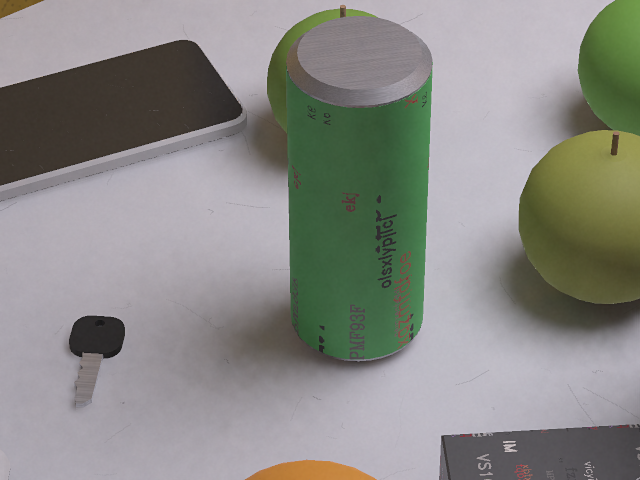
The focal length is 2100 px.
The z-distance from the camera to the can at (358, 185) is 77 cm.
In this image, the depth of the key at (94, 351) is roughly 83 cm.
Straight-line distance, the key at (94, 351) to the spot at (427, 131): 16 cm.
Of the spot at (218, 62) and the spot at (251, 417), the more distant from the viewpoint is the spot at (218, 62).
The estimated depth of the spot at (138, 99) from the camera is 94 cm.
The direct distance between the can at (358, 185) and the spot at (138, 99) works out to 21 cm.
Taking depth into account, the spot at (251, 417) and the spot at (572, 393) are 12 cm apart.
